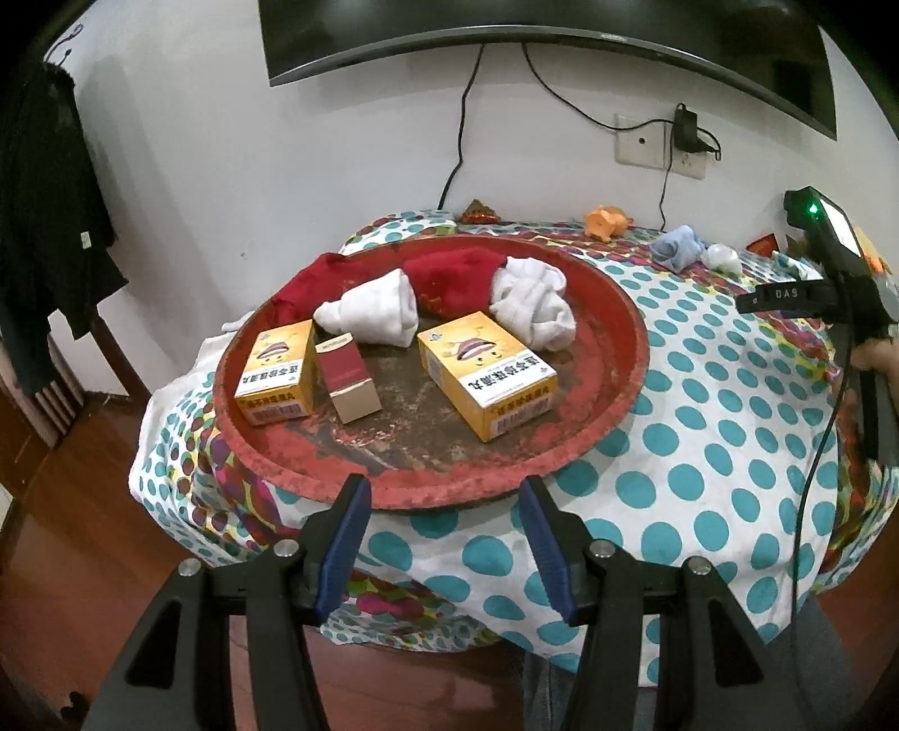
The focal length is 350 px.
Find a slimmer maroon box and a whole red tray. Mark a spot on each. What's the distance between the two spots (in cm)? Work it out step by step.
Slimmer maroon box: at (344, 374), depth ≈ 21.1 cm
Whole red tray: at (416, 450), depth ≈ 19.9 cm
Difference in the image plane ≈ 6.5 cm
Depth difference = 21.1 - 19.9 = 1.2 cm
Straight-line distance = √(difference in the image plane² + depth difference²) = √(6.5² + 1.2²) = 6.6 cm
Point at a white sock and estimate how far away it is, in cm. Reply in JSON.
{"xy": [379, 310], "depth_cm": 24.8}
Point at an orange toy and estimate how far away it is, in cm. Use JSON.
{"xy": [607, 221], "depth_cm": 40.3}
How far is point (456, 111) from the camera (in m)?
0.406
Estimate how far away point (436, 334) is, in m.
0.232
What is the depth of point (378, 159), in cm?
47.6
